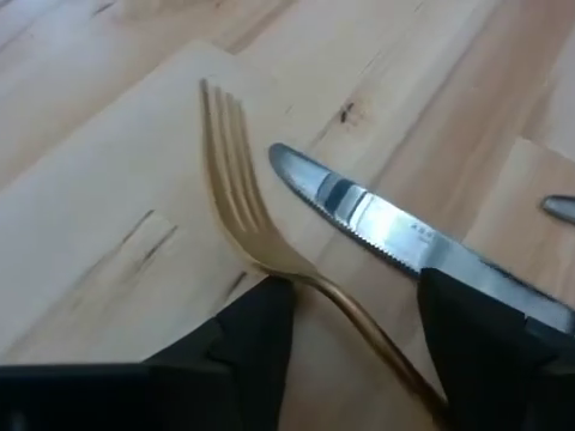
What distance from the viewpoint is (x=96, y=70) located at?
13.8 centimetres

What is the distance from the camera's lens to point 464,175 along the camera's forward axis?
10.8 centimetres

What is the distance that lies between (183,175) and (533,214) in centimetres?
9.9

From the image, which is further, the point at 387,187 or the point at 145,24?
the point at 145,24

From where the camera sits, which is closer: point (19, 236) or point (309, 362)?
point (309, 362)

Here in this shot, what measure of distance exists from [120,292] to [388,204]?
2.88 inches

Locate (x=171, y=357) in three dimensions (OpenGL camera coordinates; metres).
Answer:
(-0.018, -0.022, -0.061)

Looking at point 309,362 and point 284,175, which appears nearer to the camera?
point 309,362

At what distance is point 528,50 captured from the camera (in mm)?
130

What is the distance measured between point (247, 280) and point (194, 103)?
6.1 centimetres

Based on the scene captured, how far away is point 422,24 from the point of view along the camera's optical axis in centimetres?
14.1

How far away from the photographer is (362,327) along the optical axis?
90 mm

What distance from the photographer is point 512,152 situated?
0.11m

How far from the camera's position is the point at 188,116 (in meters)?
0.12

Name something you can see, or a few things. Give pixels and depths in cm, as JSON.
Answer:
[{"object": "gold fork", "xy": [248, 228], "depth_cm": 10.5}, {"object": "knife", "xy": [395, 234], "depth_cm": 10.0}]

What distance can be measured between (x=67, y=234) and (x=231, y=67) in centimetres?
7.2

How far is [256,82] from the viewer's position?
0.13 metres

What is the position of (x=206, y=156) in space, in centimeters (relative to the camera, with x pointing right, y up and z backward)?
(-2.3, 1.7, -11.6)
